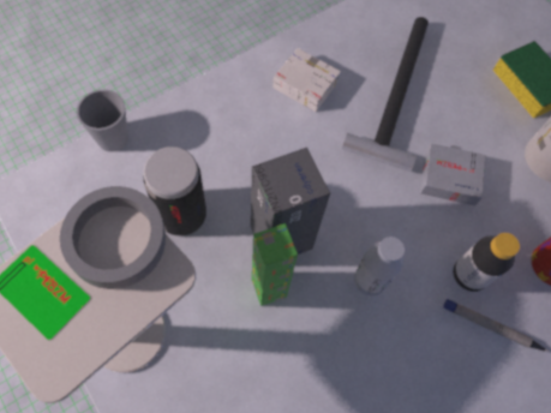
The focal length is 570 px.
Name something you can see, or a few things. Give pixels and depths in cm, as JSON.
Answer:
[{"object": "box", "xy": [453, 174], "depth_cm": 86.1}, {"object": "marker", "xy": [492, 325], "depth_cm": 79.0}, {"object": "bottle", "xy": [486, 262], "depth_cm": 73.8}]

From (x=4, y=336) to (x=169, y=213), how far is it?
0.268 m

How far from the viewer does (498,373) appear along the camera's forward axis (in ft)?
2.557

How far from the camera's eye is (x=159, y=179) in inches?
27.91

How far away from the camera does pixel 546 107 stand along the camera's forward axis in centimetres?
92.0

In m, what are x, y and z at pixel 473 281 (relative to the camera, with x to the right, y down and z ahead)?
(0.266, 0.100, 0.788)

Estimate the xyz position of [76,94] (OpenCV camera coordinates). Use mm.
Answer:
(-622, -350, 1754)

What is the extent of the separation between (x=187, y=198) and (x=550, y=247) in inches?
19.15

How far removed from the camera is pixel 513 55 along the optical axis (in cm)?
94.4

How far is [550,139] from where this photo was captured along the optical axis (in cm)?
84.0

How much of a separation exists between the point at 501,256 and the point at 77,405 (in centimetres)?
110.4

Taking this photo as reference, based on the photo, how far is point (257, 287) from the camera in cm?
76.5

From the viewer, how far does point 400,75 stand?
0.937m

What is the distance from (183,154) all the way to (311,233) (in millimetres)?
198

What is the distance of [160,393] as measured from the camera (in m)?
0.747
